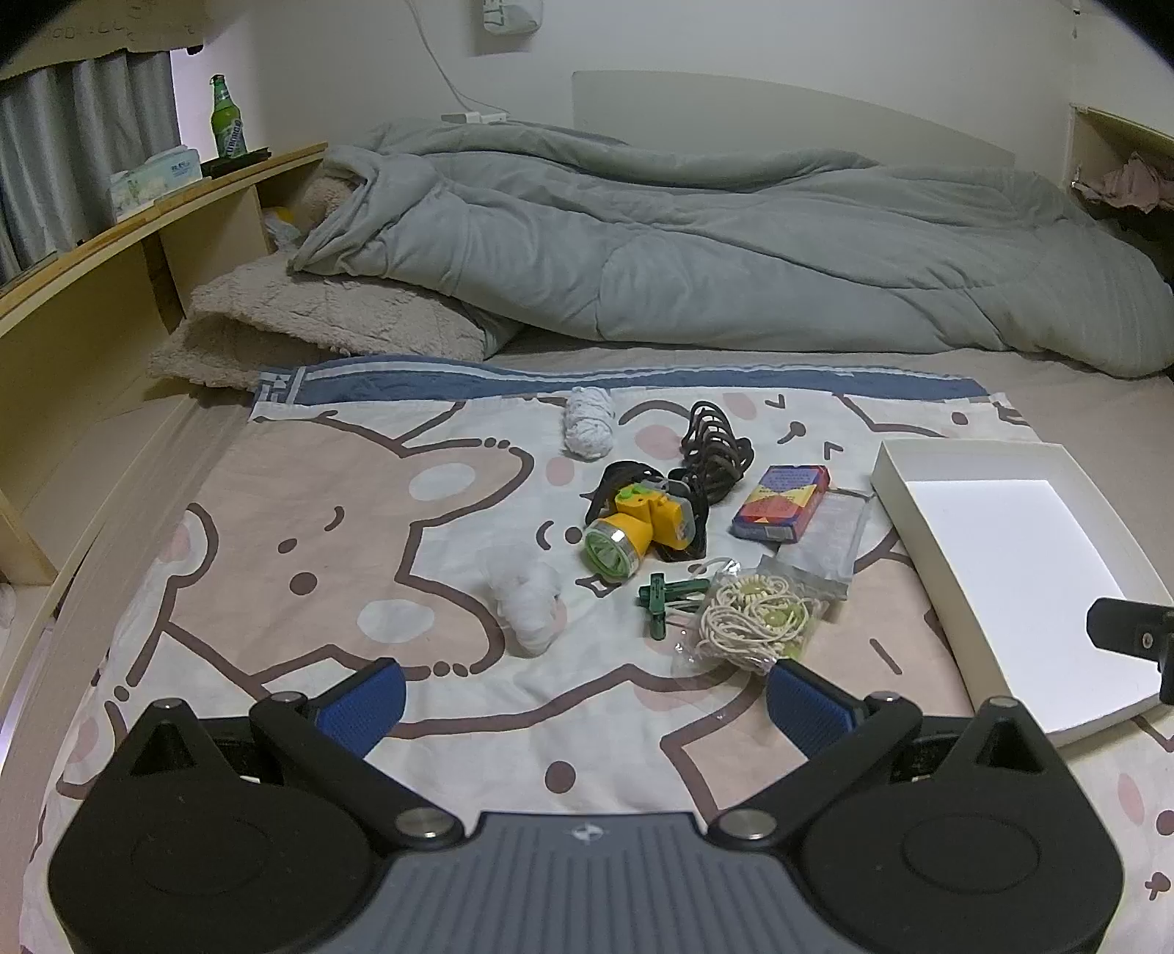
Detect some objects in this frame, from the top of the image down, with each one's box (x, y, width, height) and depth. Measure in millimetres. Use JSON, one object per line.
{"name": "gray comforter", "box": [293, 122, 881, 254], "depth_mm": 680}
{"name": "clear plastic packet", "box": [263, 208, 40, 44], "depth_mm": 844}
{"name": "white string bundle", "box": [564, 387, 51, 74], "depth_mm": 530}
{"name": "black coiled cable", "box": [669, 401, 85, 105], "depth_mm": 451}
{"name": "red and blue box", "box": [731, 465, 99, 78], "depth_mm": 438}
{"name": "clear plastic packet", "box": [760, 491, 116, 109], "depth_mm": 401}
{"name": "green plastic clamp", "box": [648, 573, 18, 68], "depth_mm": 383}
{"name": "white string bundle", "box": [698, 574, 127, 97], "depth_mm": 347}
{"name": "green plastic clamp", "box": [638, 578, 73, 30], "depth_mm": 393}

